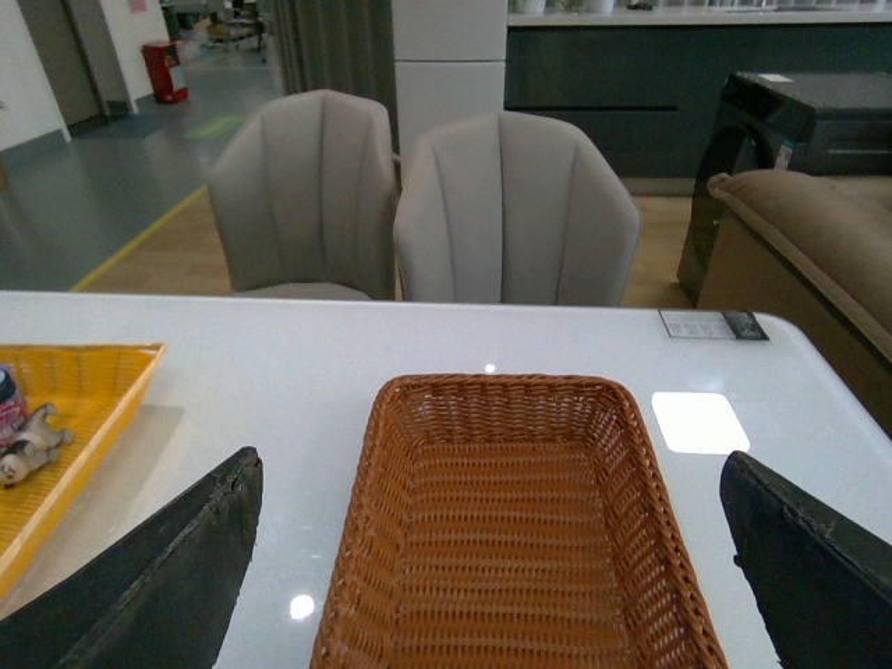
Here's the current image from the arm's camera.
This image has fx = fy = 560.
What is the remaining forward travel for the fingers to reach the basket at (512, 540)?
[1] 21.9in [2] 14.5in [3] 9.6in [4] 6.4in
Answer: 3
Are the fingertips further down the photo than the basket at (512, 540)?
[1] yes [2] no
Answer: 2
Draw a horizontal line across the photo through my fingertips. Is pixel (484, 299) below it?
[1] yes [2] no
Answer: 2
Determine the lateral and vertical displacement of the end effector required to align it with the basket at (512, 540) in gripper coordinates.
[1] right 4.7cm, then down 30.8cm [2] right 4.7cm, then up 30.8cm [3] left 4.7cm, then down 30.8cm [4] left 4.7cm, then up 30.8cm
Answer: 1
